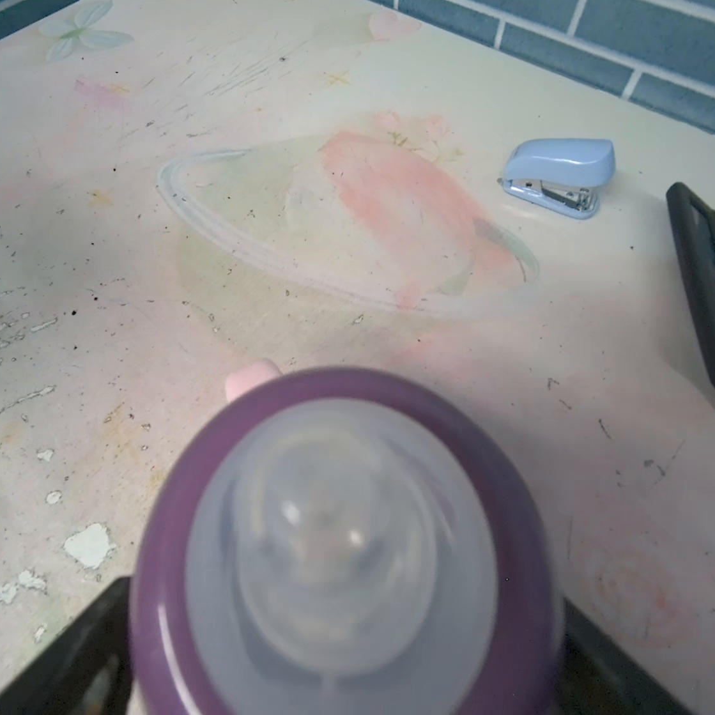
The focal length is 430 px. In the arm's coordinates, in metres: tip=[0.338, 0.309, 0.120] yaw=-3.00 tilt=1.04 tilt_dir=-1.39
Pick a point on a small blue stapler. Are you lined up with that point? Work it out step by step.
Small blue stapler: pixel (558, 173)
Going straight down, the gripper lands at: (330, 618)
Offset right in the image ~ 0.146 m
Offset up in the image ~ 0.224 m
Image right, in the arm's axes = (cos(yaw), sin(yaw)) = (cos(-3.00), sin(-3.00)) = (-0.990, -0.141)
Image up, in the arm's axes = (-sin(yaw), cos(yaw)) = (0.141, -0.990)
Move = offset right * image right + offset up * image up = 0.146 * (-0.990, -0.141) + 0.224 * (0.141, -0.990) = (-0.113, -0.242) m
Goal = tip + move = (0.338, 0.309) + (-0.113, -0.242) = (0.225, 0.067) m
Distance to move = sqrt((-0.113)**2 + (-0.242)**2) = 0.267 m
Lined up (within 0.02 m)? 0.267 >= 0.02, so no
